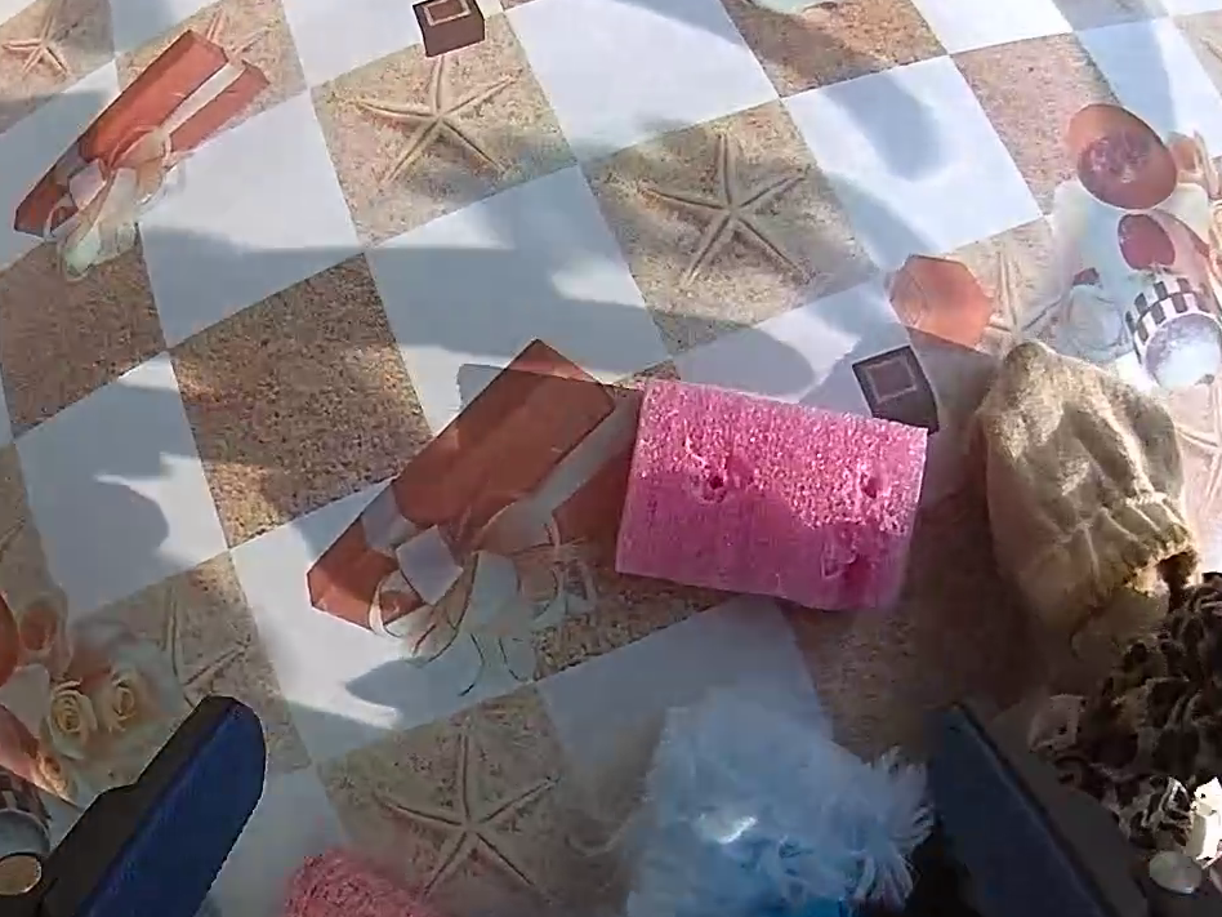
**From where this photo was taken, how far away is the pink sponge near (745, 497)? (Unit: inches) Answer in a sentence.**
The camera's distance to the pink sponge near (745, 497) comes out to 7.2 in.

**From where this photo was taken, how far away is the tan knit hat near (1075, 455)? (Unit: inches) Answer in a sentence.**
The camera's distance to the tan knit hat near (1075, 455) comes out to 6.8 in.

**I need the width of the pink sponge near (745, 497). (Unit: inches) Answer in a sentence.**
From the image, the width of the pink sponge near (745, 497) is estimated at 1.8 in.

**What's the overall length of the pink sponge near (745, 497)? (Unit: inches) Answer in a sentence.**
End to end, the pink sponge near (745, 497) spans about 2.7 in.

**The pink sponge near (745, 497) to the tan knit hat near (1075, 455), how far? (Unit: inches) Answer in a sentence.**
The estimated distance from the tan knit hat near (1075, 455) to the pink sponge near (745, 497) is 3.4 in.

